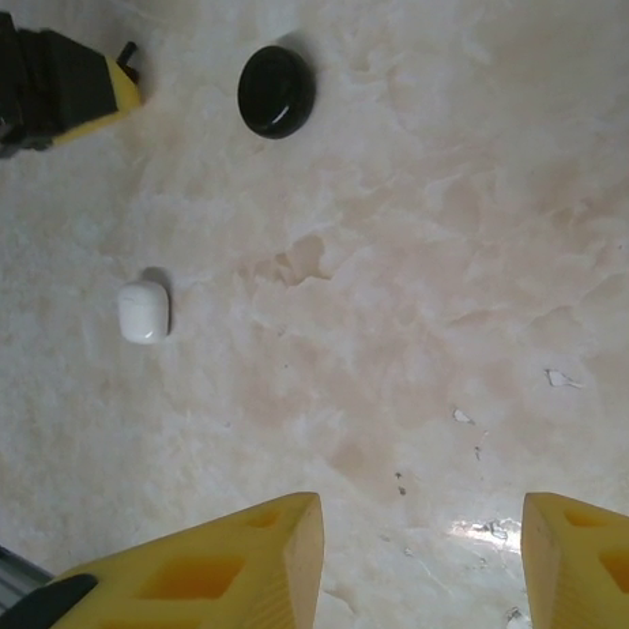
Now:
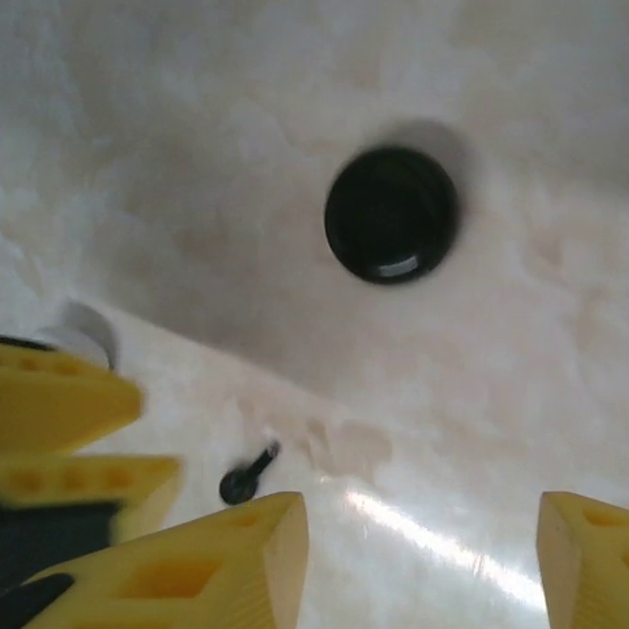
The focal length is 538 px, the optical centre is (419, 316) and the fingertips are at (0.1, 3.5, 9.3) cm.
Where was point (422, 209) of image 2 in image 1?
[284, 75]
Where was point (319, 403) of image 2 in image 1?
[279, 241]
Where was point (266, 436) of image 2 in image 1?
[256, 284]
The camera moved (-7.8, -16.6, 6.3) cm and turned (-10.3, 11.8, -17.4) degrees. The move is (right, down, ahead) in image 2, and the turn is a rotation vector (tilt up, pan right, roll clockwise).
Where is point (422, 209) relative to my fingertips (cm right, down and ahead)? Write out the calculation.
Same point in image 1: (284, 75)
Lens distortion: small
Without the rotation = (284, 75) rotated by (10.3, -11.8, 17.4) degrees = (248, -129)
Shift in y = -129 - 209 = -338 px
Pixels from centre = -129 - 316 = -445 px
Depth = (focal length × move down - pixels from centre × move ahead) / shift = (538 × (-16.6) - (-445) × 6.3) / (-338) = (-8930.8 - (-2803.5)) / (-338) = -6127.3 / (-338) = 18.1 cm
Right of the camera = (x - centre x) × depth / focal length = (422 - 419) × 18.1 / 538 = 0.1 cm
Down from the camera = (y - centre y) × depth / focal length = (209 - 316) × 18.1 / 538 = -3.6 cm
Offset = (right, down, depth) - fingertips = (0.1, -3.6, 18.1) - (0.1, 3.5, 9.3) = (0.0, -7.1, 8.8) cm
Is that point where the fingertips would close? no
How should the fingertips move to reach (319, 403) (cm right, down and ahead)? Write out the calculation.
Same point in image 1: (279, 241)
Lens distortion: small
Without the rotation = (279, 241) rotated by (10.3, -11.8, 17.4) degrees = (192, 67)
Shift in y = 67 - 403 = -336 px
Pixels from centre = 67 - 316 = -249 px
Depth = (focal length × move down - pixels from centre × move ahead) / shift = (538 × (-16.6) - (-249) × 6.3) / (-336) = (-8930.8 - (-1568.7)) / (-336) = -7362.1 / (-336) = 21.9 cm
Right of the camera = (x - centre x) × depth / focal length = (319 - 419) × 21.9 / 538 = -4.1 cm
Down from the camera = (y - centre y) × depth / focal length = (403 - 316) × 21.9 / 538 = 3.5 cm
Offset = (right, down, depth) - fingertips = (-4.1, 3.5, 21.9) - (0.1, 3.5, 9.3) = (-4.2, 0.0, 12.6) cm
Is that point where the fingertips would close? no
